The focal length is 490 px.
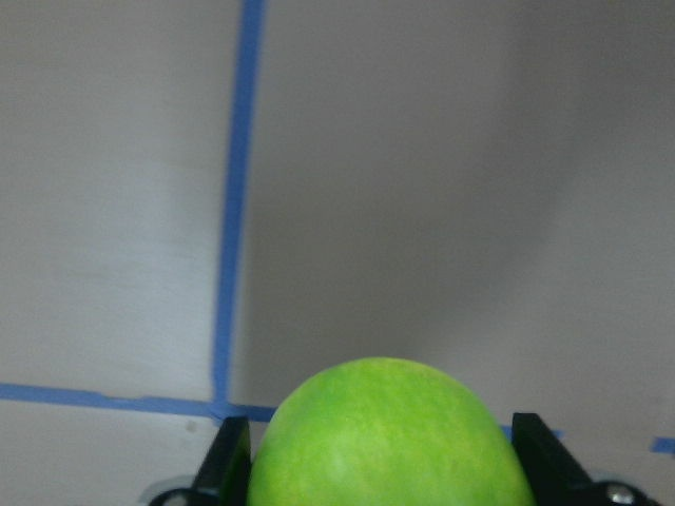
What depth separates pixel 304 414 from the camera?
0.433 feet

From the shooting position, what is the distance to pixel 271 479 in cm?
12.6

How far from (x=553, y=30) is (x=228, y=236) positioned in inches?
6.91

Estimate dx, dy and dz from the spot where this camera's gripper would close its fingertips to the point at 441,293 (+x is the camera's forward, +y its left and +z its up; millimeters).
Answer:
(88, -39, 38)

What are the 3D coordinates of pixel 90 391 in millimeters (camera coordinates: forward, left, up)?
(266, 136, -74)

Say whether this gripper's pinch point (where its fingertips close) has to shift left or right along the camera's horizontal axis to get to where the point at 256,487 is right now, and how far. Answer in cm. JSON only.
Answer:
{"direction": "left", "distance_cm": 3.5}

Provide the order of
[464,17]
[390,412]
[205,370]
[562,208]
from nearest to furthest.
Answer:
[390,412], [464,17], [562,208], [205,370]

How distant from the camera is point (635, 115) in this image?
0.732 feet

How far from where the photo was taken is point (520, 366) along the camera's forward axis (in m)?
0.26

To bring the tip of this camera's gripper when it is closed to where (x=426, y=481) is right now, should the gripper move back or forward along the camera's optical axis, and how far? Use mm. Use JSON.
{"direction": "back", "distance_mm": 49}

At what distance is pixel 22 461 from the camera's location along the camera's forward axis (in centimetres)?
27.8

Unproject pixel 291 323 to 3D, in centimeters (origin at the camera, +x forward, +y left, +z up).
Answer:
(25.4, 2.5, -3.5)

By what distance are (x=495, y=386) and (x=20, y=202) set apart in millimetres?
258

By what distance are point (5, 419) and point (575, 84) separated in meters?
0.34

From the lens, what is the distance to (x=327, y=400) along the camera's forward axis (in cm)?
13.2

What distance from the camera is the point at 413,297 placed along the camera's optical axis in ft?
0.82

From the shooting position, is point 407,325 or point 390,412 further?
point 407,325

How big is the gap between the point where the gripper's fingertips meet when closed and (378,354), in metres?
0.10

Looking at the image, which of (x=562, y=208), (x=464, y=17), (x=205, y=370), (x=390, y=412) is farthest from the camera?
(x=205, y=370)

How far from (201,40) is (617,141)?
19.5 cm

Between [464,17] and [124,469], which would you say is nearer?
[464,17]

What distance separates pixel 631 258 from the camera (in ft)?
0.79

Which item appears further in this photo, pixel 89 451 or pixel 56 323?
pixel 89 451

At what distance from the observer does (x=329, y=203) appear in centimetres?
23.6

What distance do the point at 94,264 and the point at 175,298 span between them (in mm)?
43

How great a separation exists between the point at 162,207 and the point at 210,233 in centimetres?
2.6

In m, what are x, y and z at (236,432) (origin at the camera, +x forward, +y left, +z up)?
(0.137, 0.029, -0.050)
